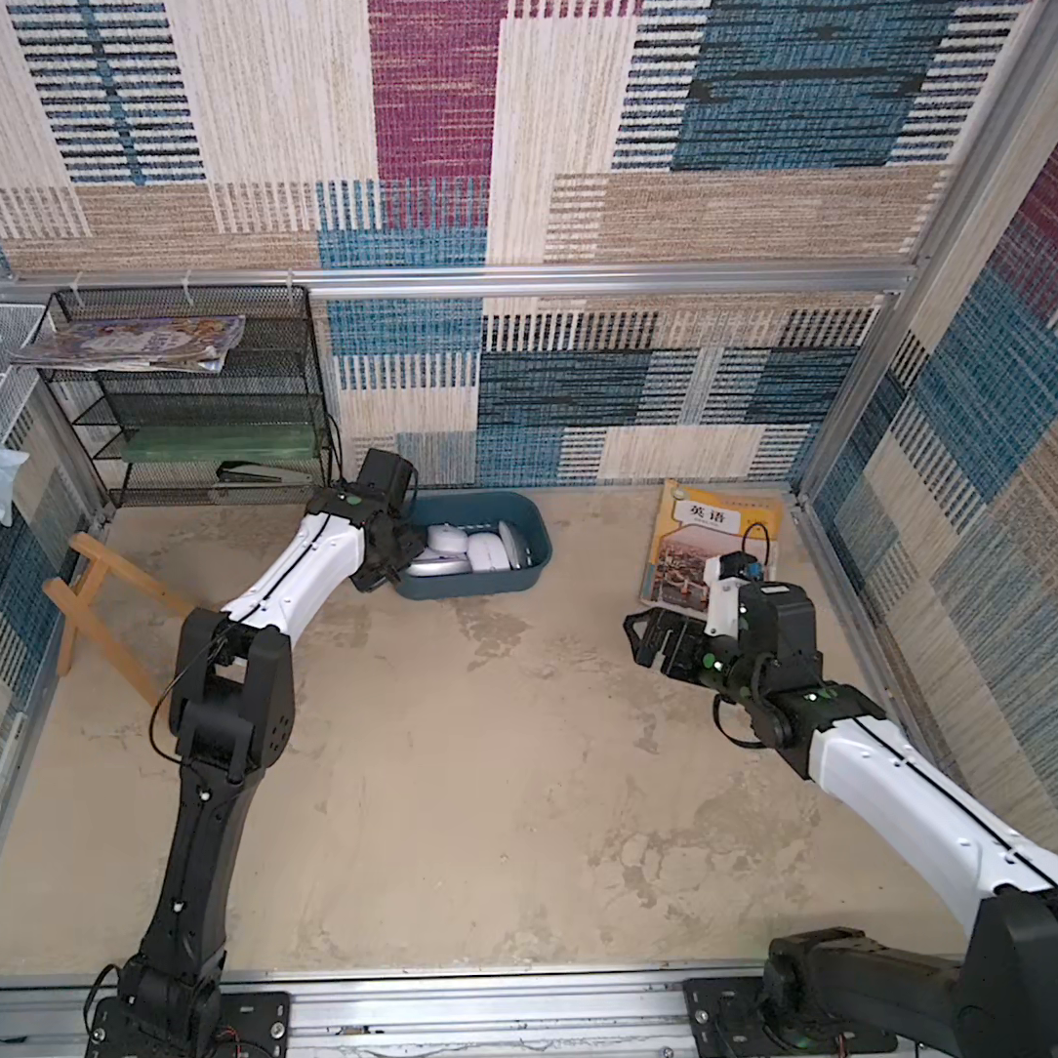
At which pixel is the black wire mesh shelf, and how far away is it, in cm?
(253, 430), 113.8 cm
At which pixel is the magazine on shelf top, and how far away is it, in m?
(132, 338), 0.918 m
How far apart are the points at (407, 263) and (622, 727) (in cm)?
66.3
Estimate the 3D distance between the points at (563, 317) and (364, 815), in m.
0.711
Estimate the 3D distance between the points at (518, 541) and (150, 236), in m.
0.640
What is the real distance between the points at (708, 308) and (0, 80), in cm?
88.2
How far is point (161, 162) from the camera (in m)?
0.843
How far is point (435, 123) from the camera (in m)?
0.820
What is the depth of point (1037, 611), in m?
0.805
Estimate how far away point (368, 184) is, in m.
0.870
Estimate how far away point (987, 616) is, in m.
0.879
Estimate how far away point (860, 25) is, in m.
0.758
